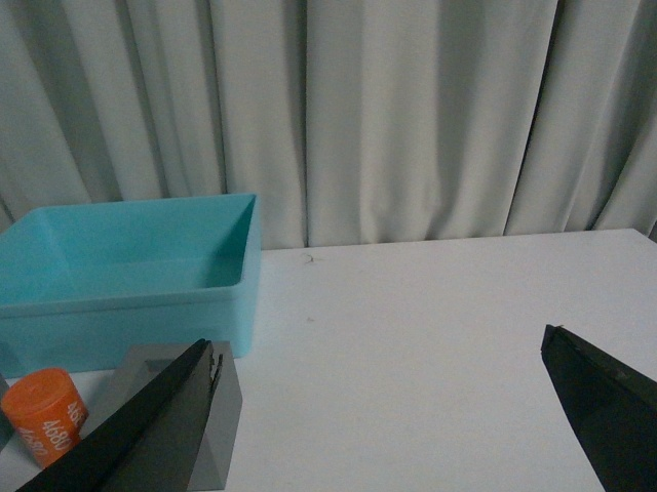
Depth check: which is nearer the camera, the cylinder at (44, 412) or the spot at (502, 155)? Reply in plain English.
Between the cylinder at (44, 412) and the spot at (502, 155), the one that comes first in depth is the cylinder at (44, 412).
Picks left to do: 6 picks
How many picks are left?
There are 6 picks left to do.
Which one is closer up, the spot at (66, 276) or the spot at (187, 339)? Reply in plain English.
In this photo, of the spot at (66, 276) and the spot at (187, 339), the one closer to the camera is the spot at (187, 339).
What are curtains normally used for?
Blocking light and giving privacy.
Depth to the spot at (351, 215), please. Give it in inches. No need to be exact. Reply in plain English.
Seen from the camera, the spot at (351, 215) lies at a depth of 25 inches.
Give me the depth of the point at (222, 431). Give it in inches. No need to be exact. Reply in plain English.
The distance between the lens and the point at (222, 431) is 13 inches.
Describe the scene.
A white table stands in front of pale grey curtains. On its left side are an open teal bin, a grey block-like object and an orange cylinder with white markings. Dark gripper fingers reach in from the lower left and right.
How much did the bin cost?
Can't tell from the photo.
